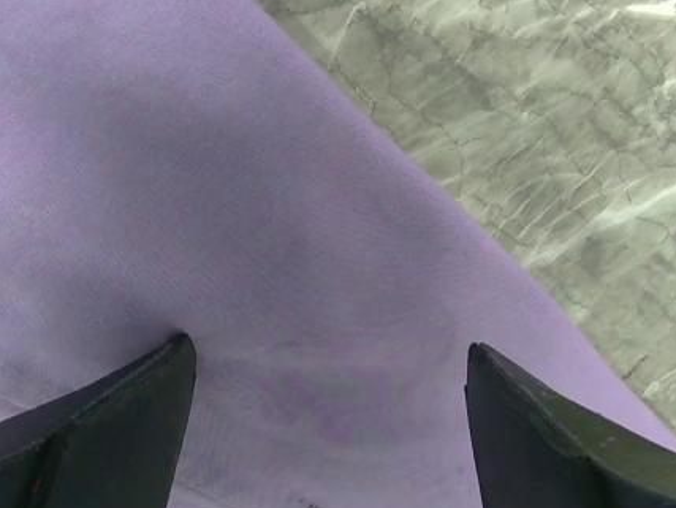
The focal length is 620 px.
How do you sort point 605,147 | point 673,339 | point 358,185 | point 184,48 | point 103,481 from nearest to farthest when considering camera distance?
point 103,481
point 184,48
point 358,185
point 605,147
point 673,339

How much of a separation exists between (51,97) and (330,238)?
6.6cm

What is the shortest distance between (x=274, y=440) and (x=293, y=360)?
0.027m

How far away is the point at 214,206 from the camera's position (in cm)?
13.8

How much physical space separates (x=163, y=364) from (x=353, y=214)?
2.17 inches

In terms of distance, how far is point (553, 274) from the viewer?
0.181m

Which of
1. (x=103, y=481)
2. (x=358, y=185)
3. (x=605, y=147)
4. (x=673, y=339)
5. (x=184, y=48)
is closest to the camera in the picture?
(x=103, y=481)

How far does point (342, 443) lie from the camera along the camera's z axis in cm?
17.4

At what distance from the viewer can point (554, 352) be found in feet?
0.612

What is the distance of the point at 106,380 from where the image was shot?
11.3cm

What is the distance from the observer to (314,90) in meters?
0.135

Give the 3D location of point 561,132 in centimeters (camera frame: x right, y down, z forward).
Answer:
(5.9, -3.2, 16.3)

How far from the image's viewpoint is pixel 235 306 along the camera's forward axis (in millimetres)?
148

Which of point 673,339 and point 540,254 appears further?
point 673,339

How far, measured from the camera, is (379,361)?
16.6 centimetres

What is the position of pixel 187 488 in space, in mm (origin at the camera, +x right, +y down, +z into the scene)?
(-41, 64, 166)

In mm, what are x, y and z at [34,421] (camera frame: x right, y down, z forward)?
(-45, 25, 92)

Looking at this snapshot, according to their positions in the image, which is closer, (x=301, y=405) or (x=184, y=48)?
(x=184, y=48)

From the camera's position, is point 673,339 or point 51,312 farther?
point 673,339

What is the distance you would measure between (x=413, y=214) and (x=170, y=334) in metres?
0.065

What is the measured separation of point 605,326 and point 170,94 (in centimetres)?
14.9

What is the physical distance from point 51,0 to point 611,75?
0.132 metres

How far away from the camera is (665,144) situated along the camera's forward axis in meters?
0.175
